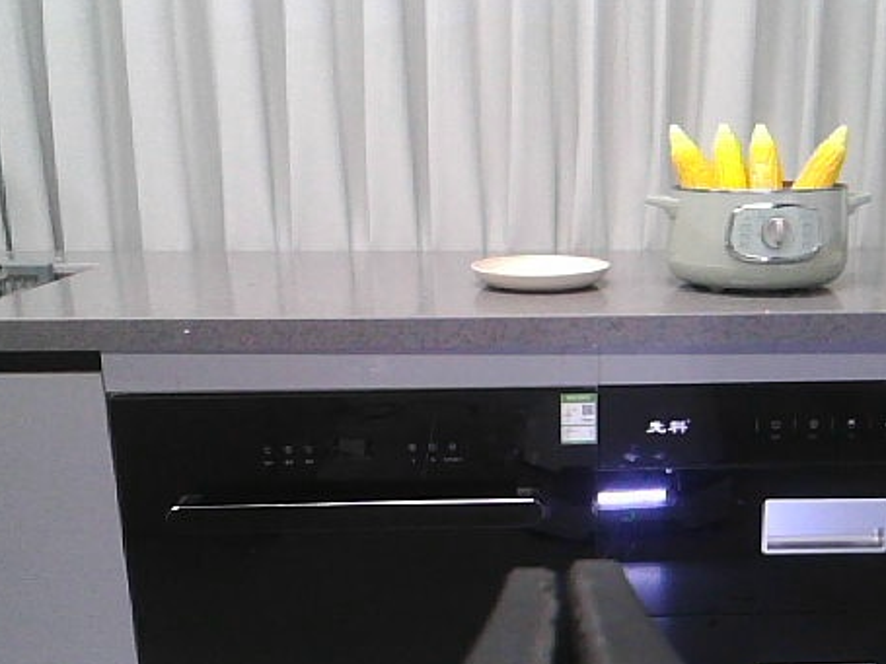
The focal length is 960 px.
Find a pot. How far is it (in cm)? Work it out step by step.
Location: (779, 238)
Edge pixels: (669, 241), (847, 236)
Apparent size = √((847 − 669)² + (241 − 236)²) = 178 px
Real size ≈ 22.6 cm
Distance from the camera = focal length × real size / apparent size = 960 × 22.6 / 178 = 121.9 cm
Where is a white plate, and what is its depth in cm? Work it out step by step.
Location: (501, 277)
Edge pixels: (478, 273), (602, 273)
Apparent size = 602 − 478 = 124 px
Real size ≈ 16.6 cm
Distance from the camera = focal length × real size / apparent size = 960 × 16.6 / 124 = 128.5 cm
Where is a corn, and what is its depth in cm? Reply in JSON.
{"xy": [822, 170], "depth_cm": 129.9}
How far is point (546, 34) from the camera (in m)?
1.647
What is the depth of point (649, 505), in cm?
120.7
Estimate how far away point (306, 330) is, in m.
1.125
